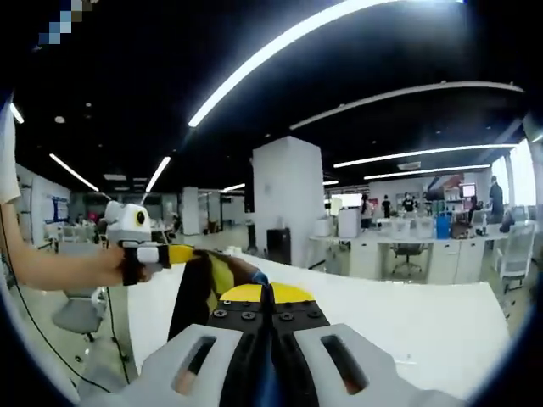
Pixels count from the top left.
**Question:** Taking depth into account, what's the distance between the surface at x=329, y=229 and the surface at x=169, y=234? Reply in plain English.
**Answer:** Looks like 4.68 metres.

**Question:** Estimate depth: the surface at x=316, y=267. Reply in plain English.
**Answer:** 3.45 metres or so.

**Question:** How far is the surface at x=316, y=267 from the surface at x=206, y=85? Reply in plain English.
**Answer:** Around 3.77 metres, point to point.

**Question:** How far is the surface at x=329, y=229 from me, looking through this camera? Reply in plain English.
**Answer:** That's 2.65 metres.

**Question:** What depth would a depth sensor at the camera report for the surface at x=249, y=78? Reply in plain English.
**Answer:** Somewhere near 1.94 metres.

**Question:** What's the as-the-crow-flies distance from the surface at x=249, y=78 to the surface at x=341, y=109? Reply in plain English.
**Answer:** I get 1.47 metres.

